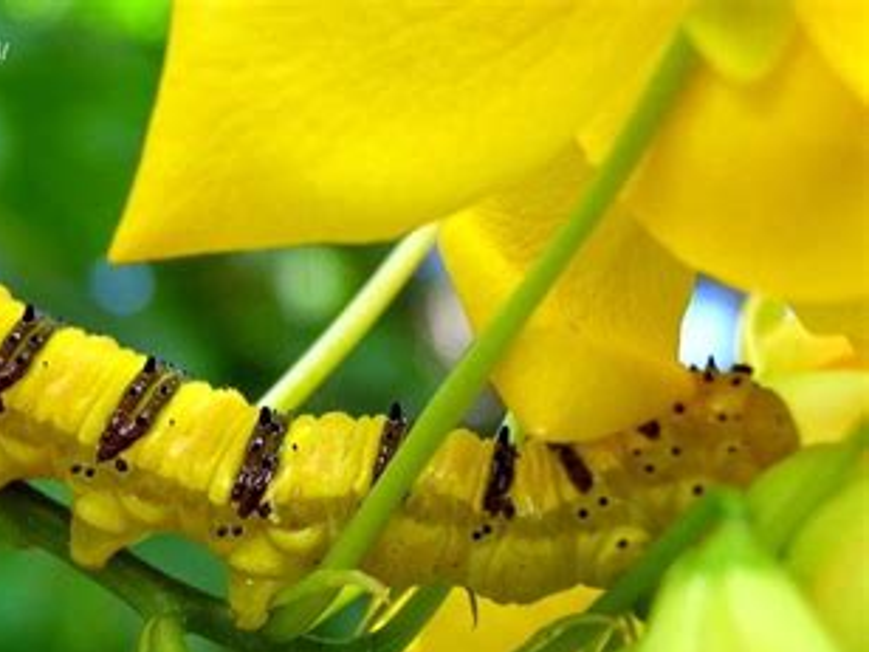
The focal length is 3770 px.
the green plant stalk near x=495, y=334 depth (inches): 5.2
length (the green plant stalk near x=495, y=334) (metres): 0.025
